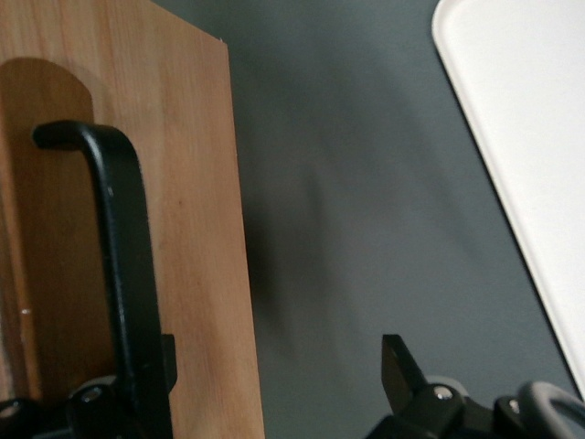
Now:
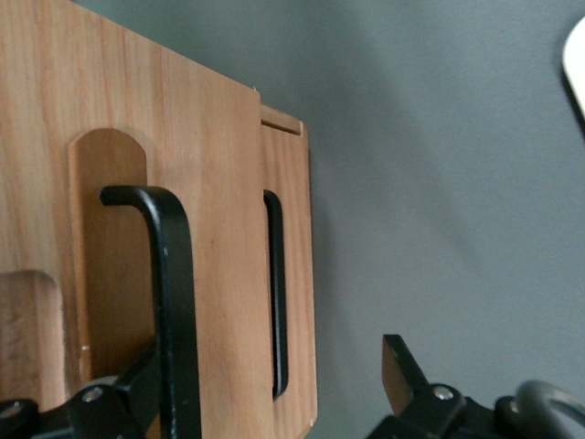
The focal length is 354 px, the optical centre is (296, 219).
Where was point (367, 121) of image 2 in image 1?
[279, 98]
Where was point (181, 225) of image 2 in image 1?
moved
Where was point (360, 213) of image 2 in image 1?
[277, 188]
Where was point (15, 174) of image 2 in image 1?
out of view
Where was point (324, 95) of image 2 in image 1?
[239, 75]
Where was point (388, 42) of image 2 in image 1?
[292, 20]
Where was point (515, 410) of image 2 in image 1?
on the gripper
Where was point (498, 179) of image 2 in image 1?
[394, 148]
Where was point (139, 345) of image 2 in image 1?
moved
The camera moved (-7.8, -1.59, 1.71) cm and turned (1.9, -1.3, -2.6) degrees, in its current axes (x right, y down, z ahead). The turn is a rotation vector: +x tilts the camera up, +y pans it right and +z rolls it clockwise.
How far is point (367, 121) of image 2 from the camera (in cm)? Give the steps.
Same point in image 1: (279, 98)
Lens distortion: small
With the camera's turn undone = (279, 98) rotated by (-1.9, 1.3, 2.6) degrees = (292, 111)
Disparity in x = 292 − 367 = -75 px
Pixels from centre = 292 − 296 = -4 px
Depth = (focal length × move right − pixels from centre × move ahead) / disparity = (354 × (-7.8) − (-4) × 1.71) / (-75) = (-2761.2 − (-6.84)) / (-75) = -2754.36 / (-75) = 36.7 cm
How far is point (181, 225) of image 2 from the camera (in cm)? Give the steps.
Same point in image 1: it moved, so can't triangulate
Depth ≈ 13.1 cm
